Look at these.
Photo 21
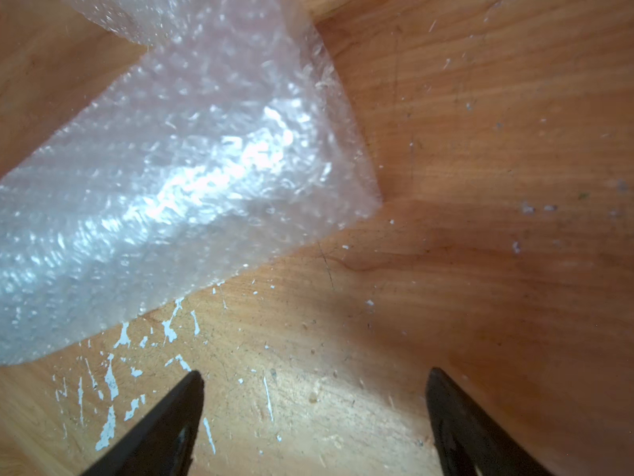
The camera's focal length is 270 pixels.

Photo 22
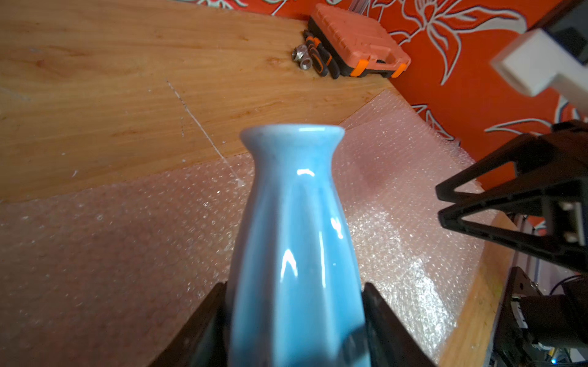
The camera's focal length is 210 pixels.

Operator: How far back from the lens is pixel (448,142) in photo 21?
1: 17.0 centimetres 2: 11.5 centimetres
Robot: 2
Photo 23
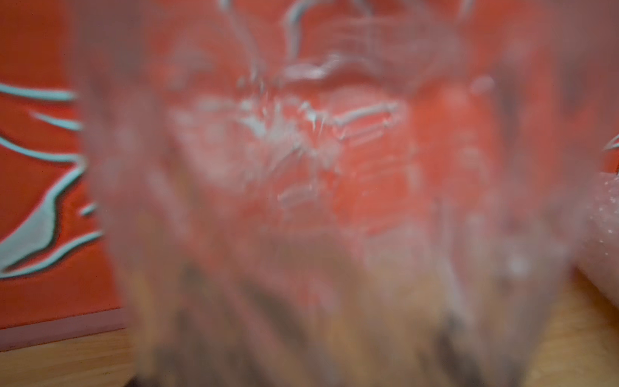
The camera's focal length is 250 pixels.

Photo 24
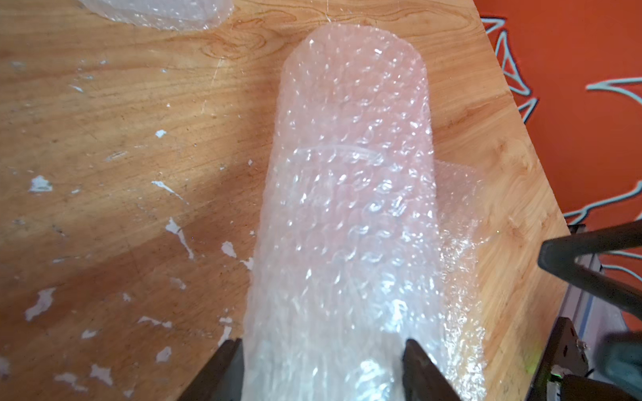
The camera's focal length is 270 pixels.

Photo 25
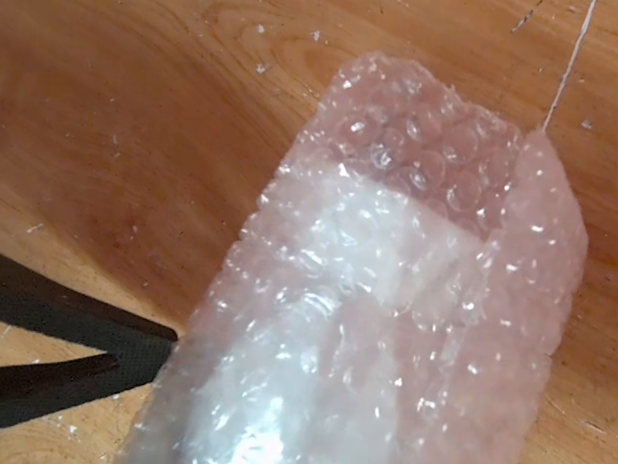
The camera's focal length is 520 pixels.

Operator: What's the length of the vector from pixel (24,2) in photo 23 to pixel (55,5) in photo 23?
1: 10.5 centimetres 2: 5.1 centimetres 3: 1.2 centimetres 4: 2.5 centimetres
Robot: 3
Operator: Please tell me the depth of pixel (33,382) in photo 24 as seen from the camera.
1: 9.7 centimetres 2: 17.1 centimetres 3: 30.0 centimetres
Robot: 1
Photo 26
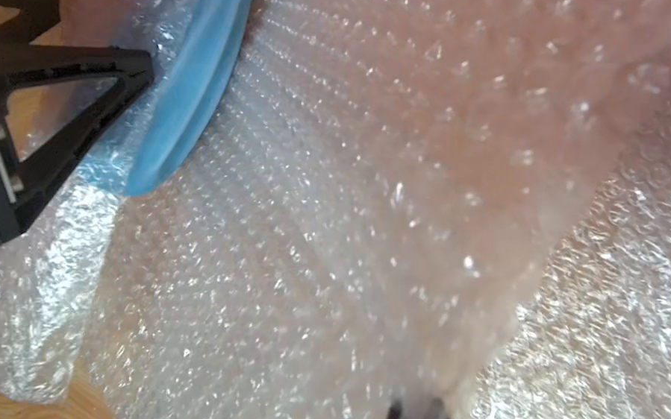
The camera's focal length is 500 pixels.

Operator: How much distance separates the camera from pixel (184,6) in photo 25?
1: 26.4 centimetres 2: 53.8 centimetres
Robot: 1
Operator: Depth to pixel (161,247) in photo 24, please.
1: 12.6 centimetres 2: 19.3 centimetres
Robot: 1
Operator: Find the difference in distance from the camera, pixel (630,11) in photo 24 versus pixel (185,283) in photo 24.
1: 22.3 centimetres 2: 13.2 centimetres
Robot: 1
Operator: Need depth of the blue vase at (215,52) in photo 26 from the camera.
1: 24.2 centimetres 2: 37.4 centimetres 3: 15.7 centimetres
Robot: 1
